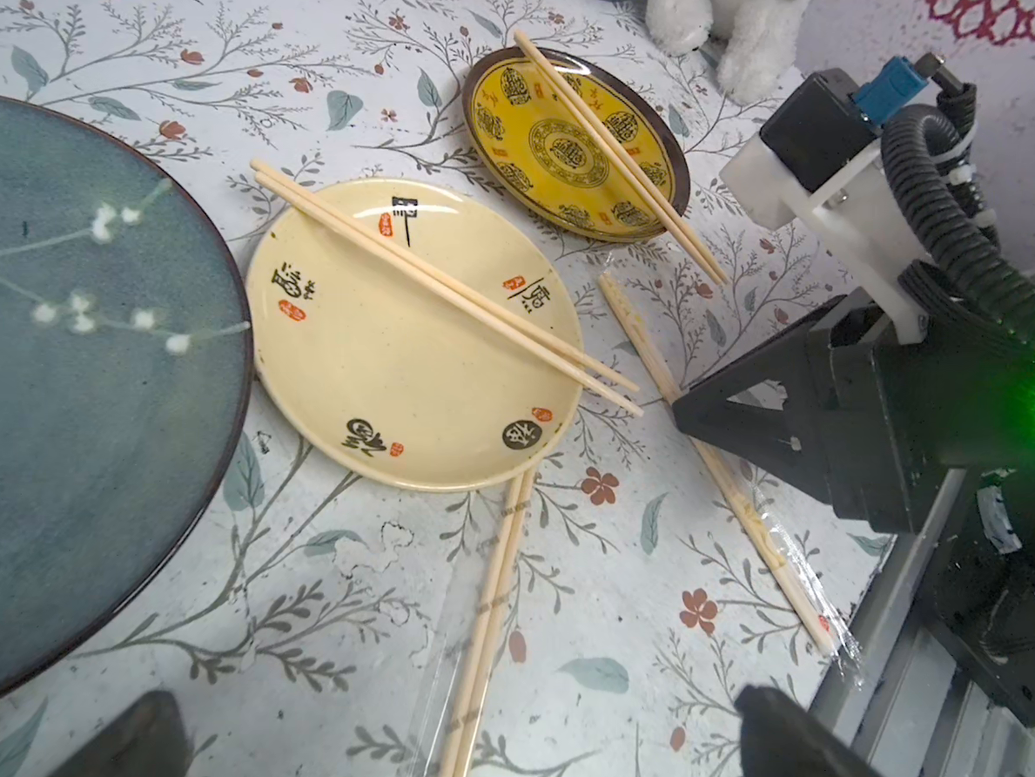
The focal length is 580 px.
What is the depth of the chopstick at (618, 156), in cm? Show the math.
True span ≈ 19.5 cm
Opposite edges: (514, 33), (727, 284)
Span in pixels = √((727 - 514)² + (284 - 33)²) = 329 px
Distance = focal length · true span / span in pixels = 580 · 19.5 / 329 = 34.4 cm
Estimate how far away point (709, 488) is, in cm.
27.7
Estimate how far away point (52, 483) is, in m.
0.18
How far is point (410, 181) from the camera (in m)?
0.28
